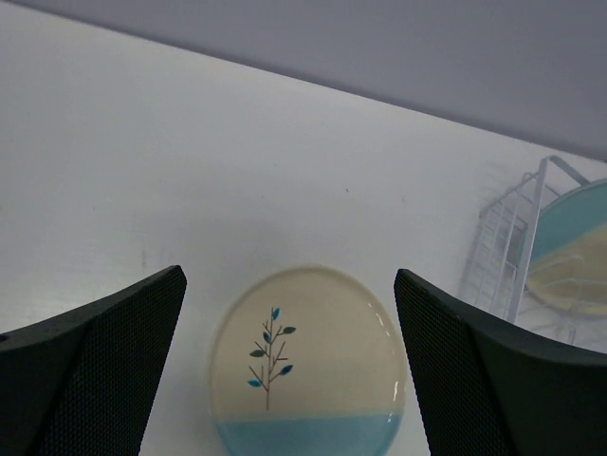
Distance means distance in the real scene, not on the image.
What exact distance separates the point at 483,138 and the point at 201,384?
1.722 ft

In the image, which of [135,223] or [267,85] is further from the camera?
[267,85]

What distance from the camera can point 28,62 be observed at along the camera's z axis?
35.9 cm

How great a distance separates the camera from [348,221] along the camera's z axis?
0.434 meters

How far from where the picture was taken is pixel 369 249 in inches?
17.02

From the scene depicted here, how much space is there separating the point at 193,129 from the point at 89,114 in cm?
10.1

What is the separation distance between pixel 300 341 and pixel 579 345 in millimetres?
414

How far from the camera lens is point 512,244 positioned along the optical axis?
0.521 m

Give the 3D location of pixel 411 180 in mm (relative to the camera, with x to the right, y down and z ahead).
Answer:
(144, -65, 489)

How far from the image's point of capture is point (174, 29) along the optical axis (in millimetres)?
404

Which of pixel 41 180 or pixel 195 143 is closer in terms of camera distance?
pixel 41 180

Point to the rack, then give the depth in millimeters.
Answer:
[507,250], 513 millimeters

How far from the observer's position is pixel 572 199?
407 mm

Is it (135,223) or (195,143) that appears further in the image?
(195,143)

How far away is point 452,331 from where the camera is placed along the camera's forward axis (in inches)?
3.65

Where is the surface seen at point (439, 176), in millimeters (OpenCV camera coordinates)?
(190, -75, 512)

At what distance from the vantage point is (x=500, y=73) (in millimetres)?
481

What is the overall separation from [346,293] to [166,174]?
22.4cm
